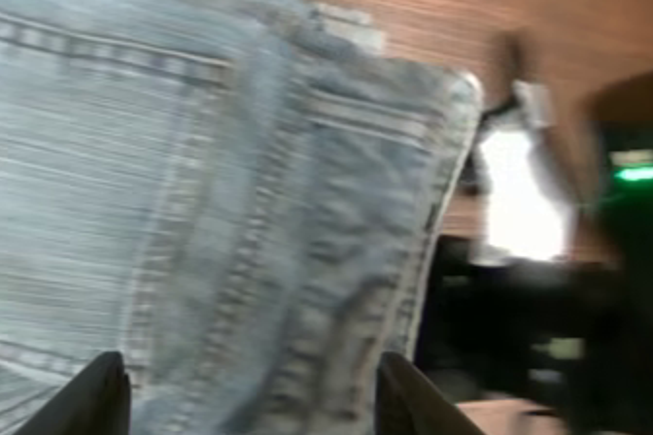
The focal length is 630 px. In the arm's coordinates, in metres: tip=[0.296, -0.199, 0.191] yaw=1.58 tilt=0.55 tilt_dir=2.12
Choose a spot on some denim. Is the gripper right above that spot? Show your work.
Denim: pixel (59, 158)
Where the gripper would land: (41, 164)
Gap right in the image ≈ 0.007 m
Gap up in the image ≈ 0.002 m
Image right, in the arm's axes = (cos(yaw), sin(yaw)) = (cos(1.58), sin(1.58)) = (-0.009, 1.000)
Image up, in the arm's axes = (-sin(yaw), cos(yaw)) = (-1.000, -0.009)
Move = gap right × image right + gap up × image up = 0.007 × (-0.009, 1.000) + 0.002 × (-1.000, -0.009) = (-0.002, 0.007) m
Target = tip + move = (0.296, -0.199) + (-0.002, 0.007) = (0.294, -0.192) m
Distance to move = √((-0.002)² + 0.007²) = 0.007 m
Lined up (within 0.02 m)? 0.007 < 0.02, so yes
